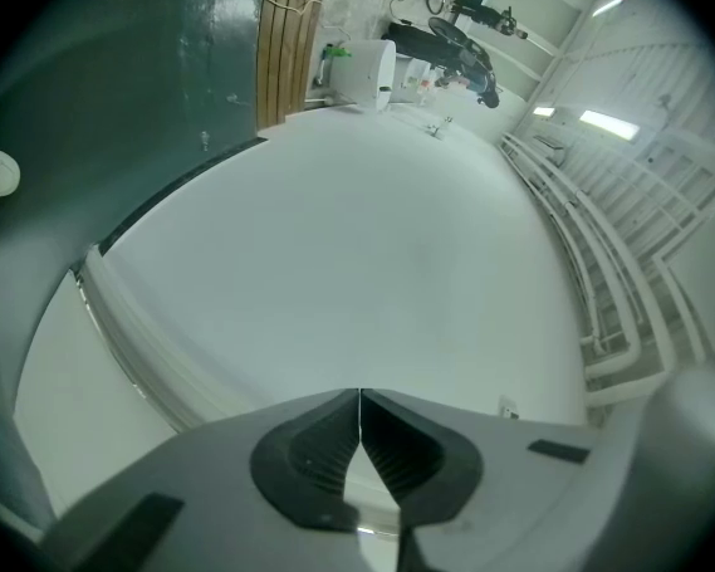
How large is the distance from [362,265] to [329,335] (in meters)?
0.238

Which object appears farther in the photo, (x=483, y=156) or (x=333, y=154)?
(x=483, y=156)

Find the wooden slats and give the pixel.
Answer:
(285,42)

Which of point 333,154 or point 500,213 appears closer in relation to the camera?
point 333,154

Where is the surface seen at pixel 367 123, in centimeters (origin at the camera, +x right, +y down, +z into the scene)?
(9.1, -146.9, 142.8)

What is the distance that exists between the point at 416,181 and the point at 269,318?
1031 millimetres

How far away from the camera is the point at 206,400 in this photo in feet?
0.976

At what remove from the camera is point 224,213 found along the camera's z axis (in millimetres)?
556

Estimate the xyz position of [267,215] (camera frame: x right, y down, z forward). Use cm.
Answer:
(-30.6, -24.2, 59.2)

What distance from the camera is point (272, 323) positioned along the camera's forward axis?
0.426 meters

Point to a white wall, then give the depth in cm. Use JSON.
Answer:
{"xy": [366, 262], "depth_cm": 59.0}

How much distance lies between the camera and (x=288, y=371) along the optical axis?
1.254 ft

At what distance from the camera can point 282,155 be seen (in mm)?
816

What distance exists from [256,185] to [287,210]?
20.8 cm

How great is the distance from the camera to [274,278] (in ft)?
1.595

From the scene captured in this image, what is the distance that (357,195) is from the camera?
0.763 m

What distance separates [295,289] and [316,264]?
100mm

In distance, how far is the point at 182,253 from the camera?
449 mm
